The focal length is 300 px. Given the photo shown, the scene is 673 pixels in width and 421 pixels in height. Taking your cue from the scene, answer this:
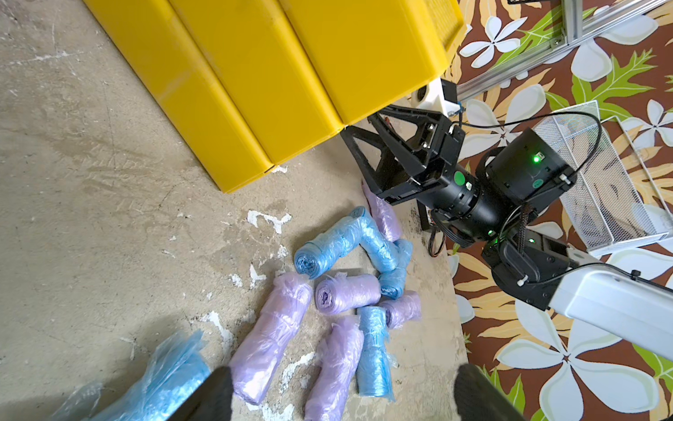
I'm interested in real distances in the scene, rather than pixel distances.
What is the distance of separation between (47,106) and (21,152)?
0.116ft

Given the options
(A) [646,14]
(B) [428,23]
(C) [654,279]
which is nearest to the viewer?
(B) [428,23]

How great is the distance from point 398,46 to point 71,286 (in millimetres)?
242

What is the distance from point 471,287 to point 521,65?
0.555m

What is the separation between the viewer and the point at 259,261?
30.9cm

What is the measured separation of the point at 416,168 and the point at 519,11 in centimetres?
60.6

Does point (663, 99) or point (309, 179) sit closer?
point (309, 179)

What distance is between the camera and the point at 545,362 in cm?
64.1

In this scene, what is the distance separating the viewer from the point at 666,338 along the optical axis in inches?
10.20

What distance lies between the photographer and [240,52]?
0.208 metres

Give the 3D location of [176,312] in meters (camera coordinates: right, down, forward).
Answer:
(-0.123, 0.075, 0.238)

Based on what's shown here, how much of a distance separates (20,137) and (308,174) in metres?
0.263

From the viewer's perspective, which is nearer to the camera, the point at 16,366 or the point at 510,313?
the point at 16,366

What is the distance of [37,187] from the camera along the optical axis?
0.196 metres

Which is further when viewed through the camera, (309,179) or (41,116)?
(309,179)

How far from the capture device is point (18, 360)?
172 millimetres

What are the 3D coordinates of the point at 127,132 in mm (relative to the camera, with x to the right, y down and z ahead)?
(-164, -57, 245)

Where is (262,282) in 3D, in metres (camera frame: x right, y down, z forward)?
(-0.074, 0.068, 0.305)

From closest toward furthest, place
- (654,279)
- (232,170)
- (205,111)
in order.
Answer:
(205,111)
(232,170)
(654,279)

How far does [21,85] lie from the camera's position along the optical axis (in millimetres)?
204

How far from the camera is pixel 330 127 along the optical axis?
207mm

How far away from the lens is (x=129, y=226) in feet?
0.752

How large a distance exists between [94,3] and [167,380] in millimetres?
264
